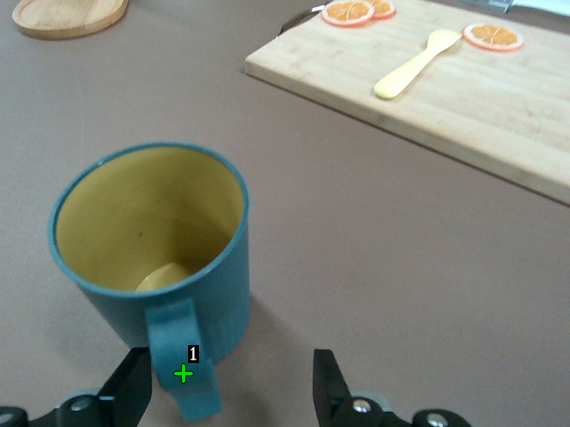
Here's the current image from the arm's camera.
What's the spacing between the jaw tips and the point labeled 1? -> Estimated at 0.036 meters.
